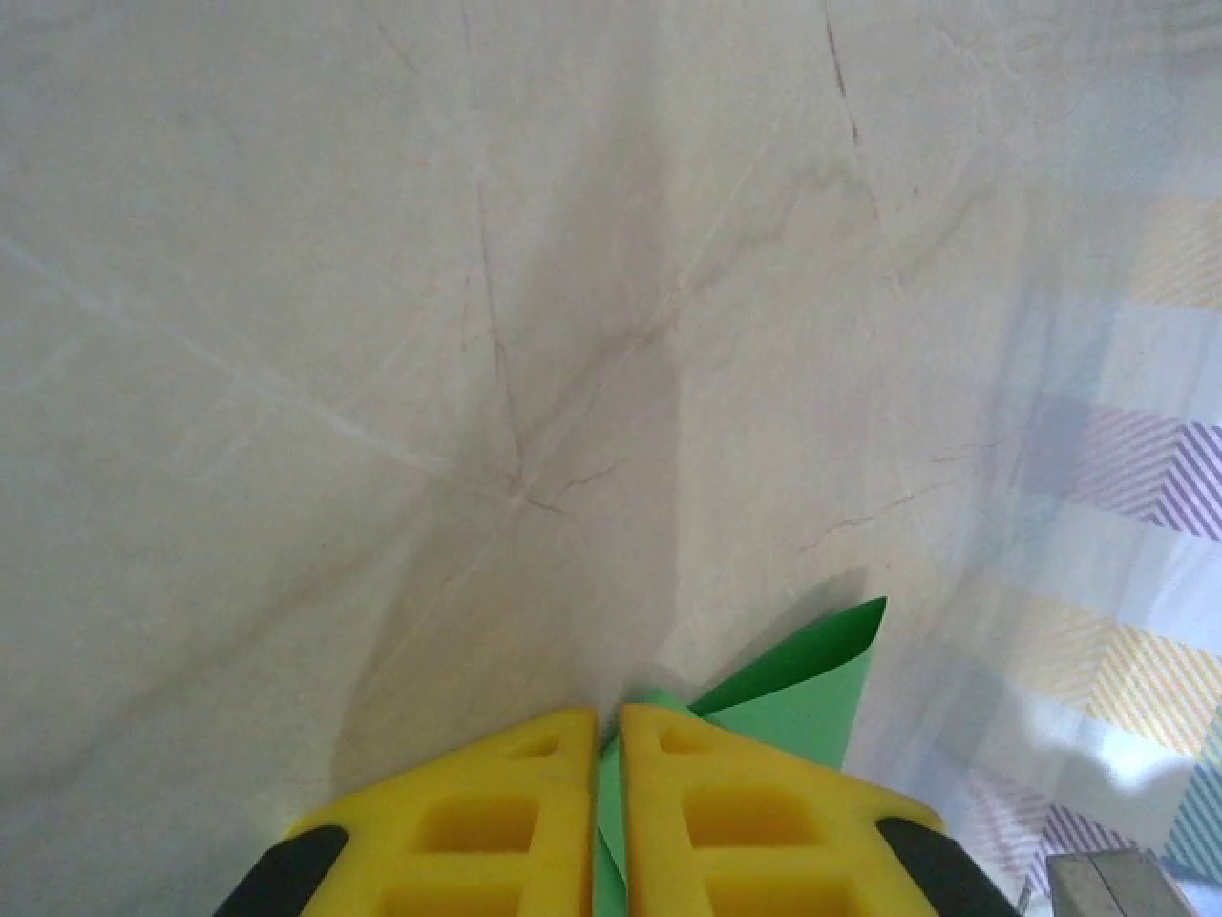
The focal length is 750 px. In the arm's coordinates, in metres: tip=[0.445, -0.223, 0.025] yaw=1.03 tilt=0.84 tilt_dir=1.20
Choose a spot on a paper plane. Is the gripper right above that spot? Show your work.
Paper plane: at (814, 690)
Going straight down, the gripper lands at: (588, 733)
Gap right in the image ≈ 0.050 m
Gap up in the image ≈ -0.018 m, after correcting for the viewing angle (in raw pixels, the point is above the landing spot)
Image right, in the arm's axes = (cos(yaw), sin(yaw)) = (cos(1.03), sin(1.03)) = (0.515, 0.857)
Image up, in the arm's axes = (-sin(yaw), cos(yaw)) = (-0.857, 0.515)
Move = gap right * image right + gap up * image up = 0.050 * (0.515, 0.857) + (-0.018) * (-0.857, 0.515) = (0.041, 0.034) m
Goal = tip + move = (0.445, -0.223) + (0.041, 0.034) = (0.486, -0.189) m
Distance to move = sqrt(0.041^2 + 0.034^2) = 0.053 m
Lined up (within 0.02 m)? 0.053 >= 0.02, so no
